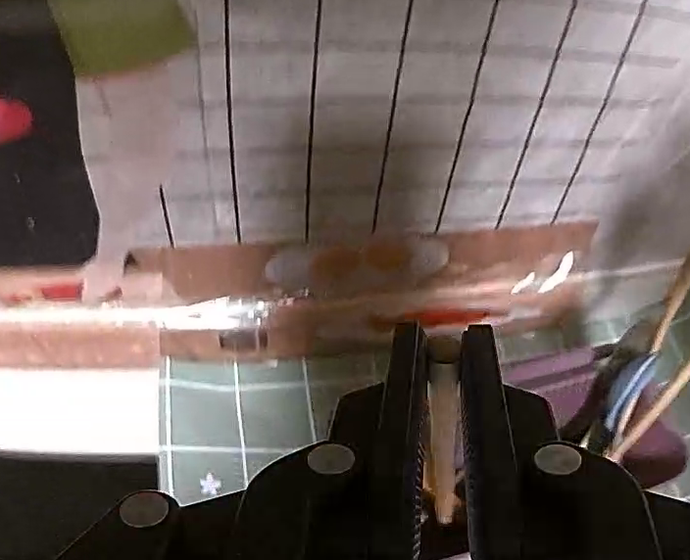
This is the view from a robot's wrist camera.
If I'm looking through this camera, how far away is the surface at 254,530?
Approx. 7.2cm
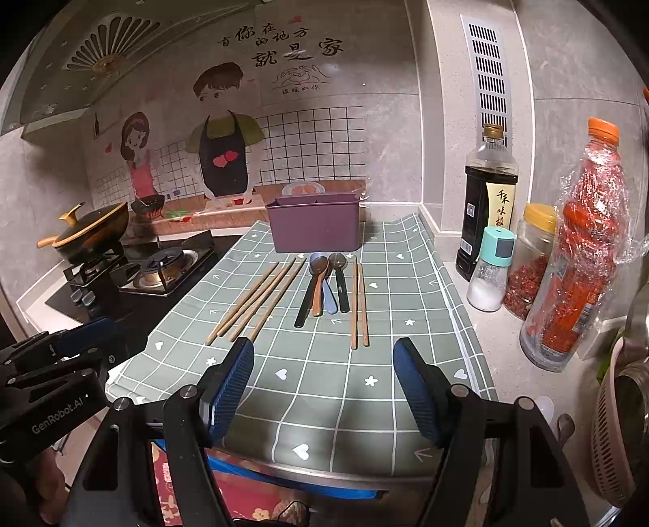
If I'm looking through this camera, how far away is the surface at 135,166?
Approx. 66.8cm
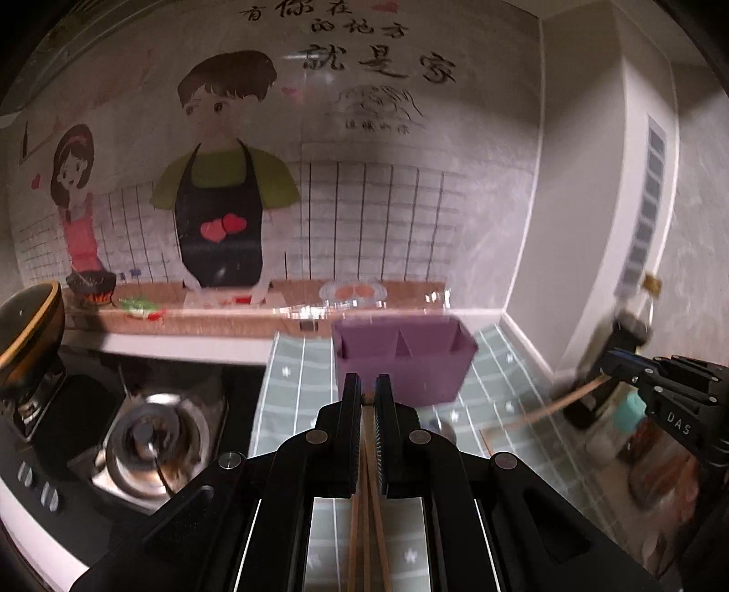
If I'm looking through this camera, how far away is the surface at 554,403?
Approx. 35.6cm
